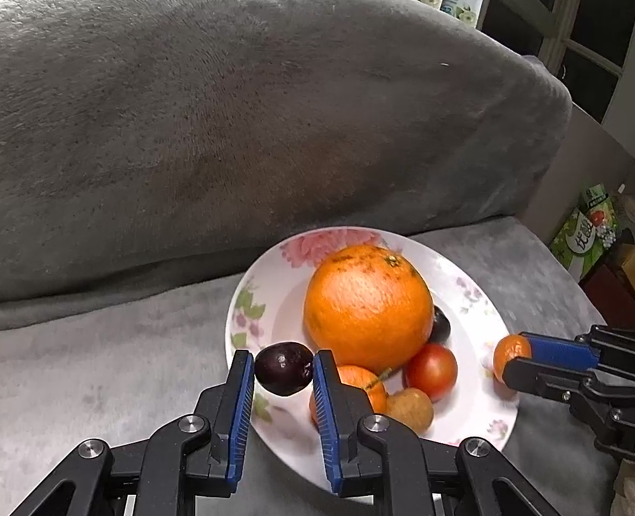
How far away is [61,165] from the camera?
0.111 metres

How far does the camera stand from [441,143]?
23.8 cm

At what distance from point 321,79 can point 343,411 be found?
0.147 metres

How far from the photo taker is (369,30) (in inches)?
5.75

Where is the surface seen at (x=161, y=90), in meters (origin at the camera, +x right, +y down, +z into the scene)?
(-0.062, -0.070, 0.114)

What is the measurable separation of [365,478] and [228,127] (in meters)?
0.146

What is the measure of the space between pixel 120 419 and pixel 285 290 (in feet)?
0.395

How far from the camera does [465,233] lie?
1.066 ft

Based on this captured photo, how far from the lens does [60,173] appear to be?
0.370 feet

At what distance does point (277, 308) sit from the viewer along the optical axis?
0.189 m

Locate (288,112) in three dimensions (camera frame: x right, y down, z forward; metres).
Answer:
(-0.013, -0.072, 0.154)

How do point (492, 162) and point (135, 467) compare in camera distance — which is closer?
point (135, 467)

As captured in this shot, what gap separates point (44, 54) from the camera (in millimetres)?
77

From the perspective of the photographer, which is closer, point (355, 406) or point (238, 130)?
point (355, 406)

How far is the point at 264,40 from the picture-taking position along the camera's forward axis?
0.123 m

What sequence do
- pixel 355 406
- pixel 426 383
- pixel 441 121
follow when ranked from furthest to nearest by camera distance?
1. pixel 441 121
2. pixel 426 383
3. pixel 355 406

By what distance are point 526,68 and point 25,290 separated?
0.432 meters

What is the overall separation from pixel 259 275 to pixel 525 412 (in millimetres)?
209

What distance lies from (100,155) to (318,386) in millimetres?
129

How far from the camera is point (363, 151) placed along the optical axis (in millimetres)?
200

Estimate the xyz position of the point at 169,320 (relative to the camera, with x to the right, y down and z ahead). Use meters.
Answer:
(-0.088, 0.037, 0.184)

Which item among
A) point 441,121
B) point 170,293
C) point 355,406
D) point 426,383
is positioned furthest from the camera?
point 441,121

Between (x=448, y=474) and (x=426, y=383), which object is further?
(x=426, y=383)
